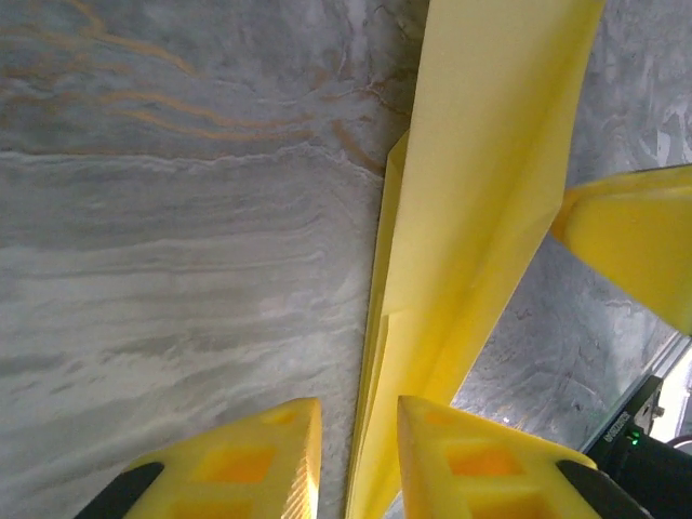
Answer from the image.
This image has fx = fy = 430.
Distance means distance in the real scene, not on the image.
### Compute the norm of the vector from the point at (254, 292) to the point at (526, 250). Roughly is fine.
4 in.

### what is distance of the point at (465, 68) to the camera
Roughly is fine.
5 in.

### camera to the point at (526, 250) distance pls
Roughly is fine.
6 in.

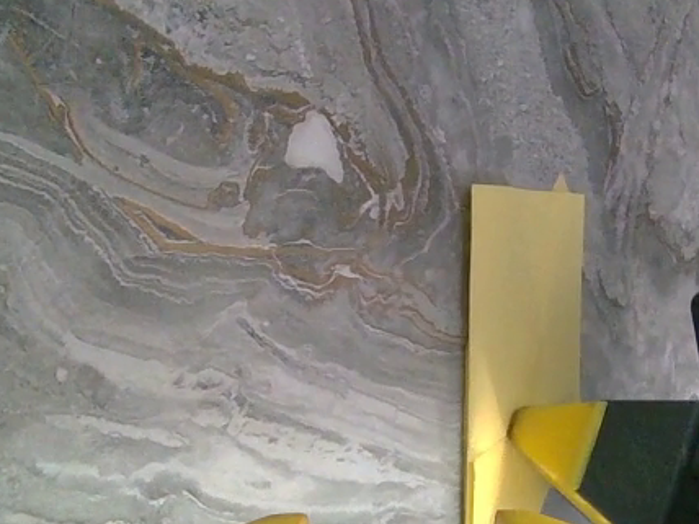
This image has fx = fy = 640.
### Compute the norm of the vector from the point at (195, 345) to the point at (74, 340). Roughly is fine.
1 in.

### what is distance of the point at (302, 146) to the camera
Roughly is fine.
7 in.

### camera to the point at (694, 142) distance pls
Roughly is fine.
16 in.

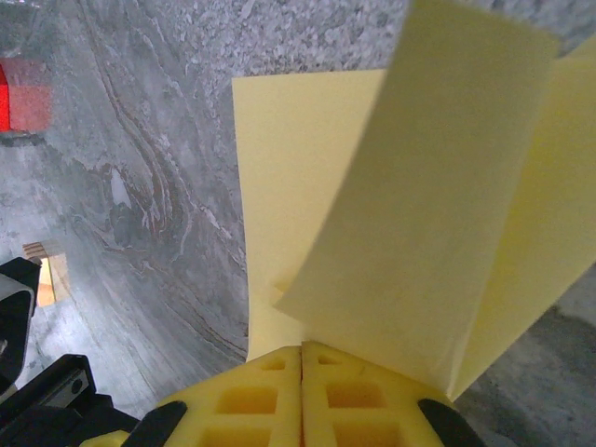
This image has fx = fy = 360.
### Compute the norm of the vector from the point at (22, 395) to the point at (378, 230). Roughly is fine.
6 in.

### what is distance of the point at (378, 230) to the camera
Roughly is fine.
3 in.

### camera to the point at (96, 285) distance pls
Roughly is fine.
9 in.

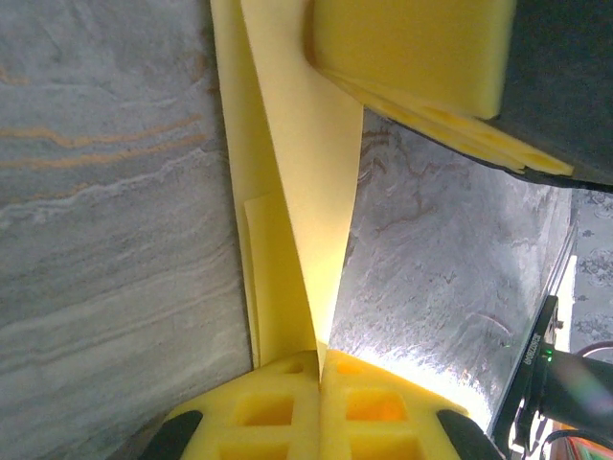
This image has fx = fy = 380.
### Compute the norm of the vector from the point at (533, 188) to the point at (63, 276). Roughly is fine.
13 in.

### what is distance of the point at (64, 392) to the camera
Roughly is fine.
2 in.

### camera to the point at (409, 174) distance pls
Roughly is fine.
5 in.

